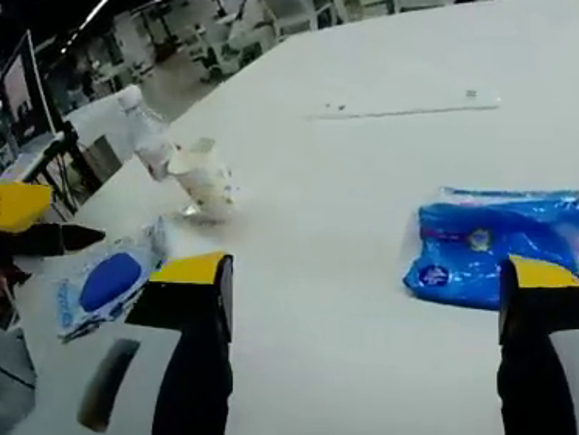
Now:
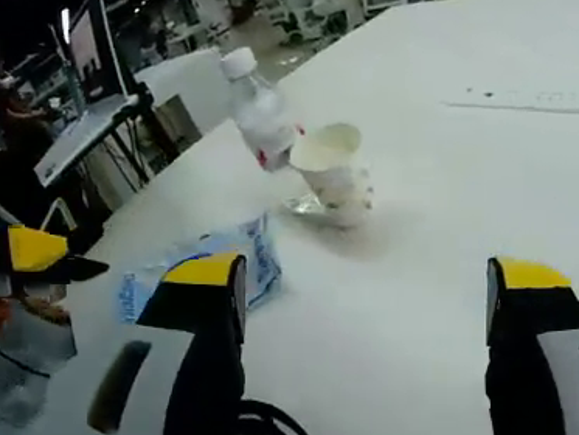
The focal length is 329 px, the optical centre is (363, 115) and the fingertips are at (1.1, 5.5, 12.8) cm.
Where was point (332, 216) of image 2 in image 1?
[206, 213]
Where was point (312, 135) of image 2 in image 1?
[187, 149]
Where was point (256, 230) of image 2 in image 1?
[153, 231]
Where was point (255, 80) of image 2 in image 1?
[141, 109]
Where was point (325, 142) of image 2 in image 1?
[192, 151]
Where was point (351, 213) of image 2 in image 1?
[218, 209]
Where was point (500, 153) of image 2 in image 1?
[341, 152]
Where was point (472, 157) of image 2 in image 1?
[318, 158]
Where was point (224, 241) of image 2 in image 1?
[132, 243]
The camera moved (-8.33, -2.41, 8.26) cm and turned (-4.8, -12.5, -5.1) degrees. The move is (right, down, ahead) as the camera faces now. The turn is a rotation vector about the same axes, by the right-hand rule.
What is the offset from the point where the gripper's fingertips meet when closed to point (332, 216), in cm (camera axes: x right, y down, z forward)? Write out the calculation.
In image 1: (206, 213)
Lens distortion: too large to triangulate
Estimated depth ≈ 28.9 cm
Right of the camera ≈ -2.8 cm
Down from the camera ≈ 9.2 cm
From the fingertips = (right, down, depth) - fingertips = (-2.8, 9.2, 28.9) - (1.1, 5.5, 12.8) = (-3.9, 3.7, 16.1) cm
Between the fingers? no
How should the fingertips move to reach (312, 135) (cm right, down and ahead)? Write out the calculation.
In image 1: (187, 149)
Lens distortion: too large to triangulate
Estimated depth ≈ 30.9 cm
Right of the camera = (x - centre x) × depth / focal length = (312 - 363) × 30.9 / 329 = -4.8 cm
Down from the camera = (y - centre y) × depth / focal length = (135 - 115) × 30.9 / 329 = 1.9 cm
From the fingertips = (right, down, depth) - fingertips = (-4.8, 1.9, 30.9) - (1.1, 5.5, 12.8) = (-5.9, -3.6, 18.1) cm
Between the fingers? no
